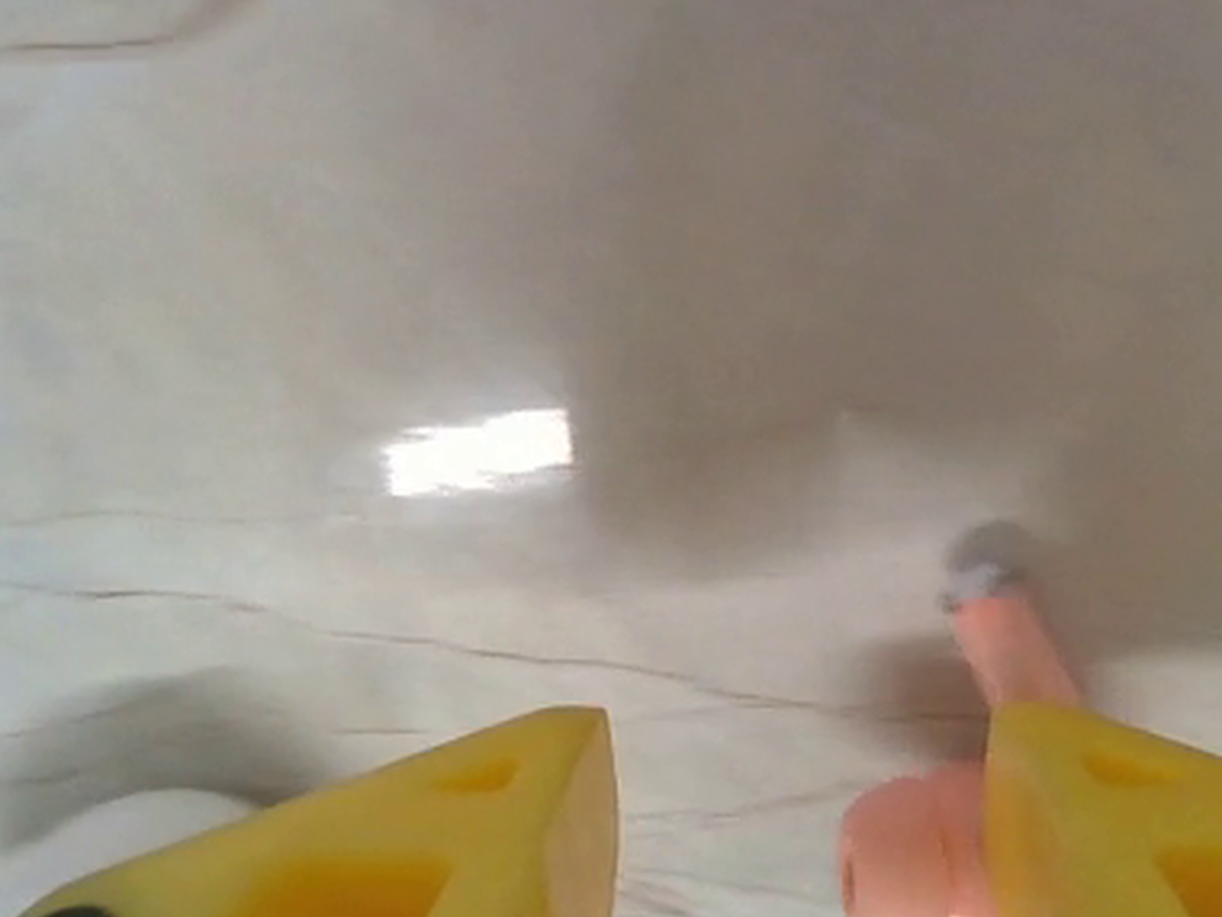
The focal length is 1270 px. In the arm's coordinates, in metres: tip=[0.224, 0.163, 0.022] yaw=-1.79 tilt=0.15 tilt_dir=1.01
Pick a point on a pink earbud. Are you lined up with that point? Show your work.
Pink earbud: pixel (940, 847)
Where the gripper would land: (818, 645)
Offset right in the image ~ 0.012 m
Offset up in the image ~ -0.012 m
Image right, in the arm's axes = (cos(yaw), sin(yaw)) = (cos(-1.79), sin(-1.79)) = (-0.217, -0.976)
Image up, in the arm's axes = (-sin(yaw), cos(yaw)) = (0.976, -0.217)
Move = offset right * image right + offset up * image up = 0.012 * (-0.217, -0.976) + (-0.012) * (0.976, -0.217) = (-0.014, -0.009) m
Target = tip + move = (0.224, 0.163) + (-0.014, -0.009) = (0.210, 0.154) m
Distance to move = sqrt((-0.014)**2 + (-0.009)**2) = 0.017 m
Lined up (within 0.02 m)? 0.017 < 0.02, so yes
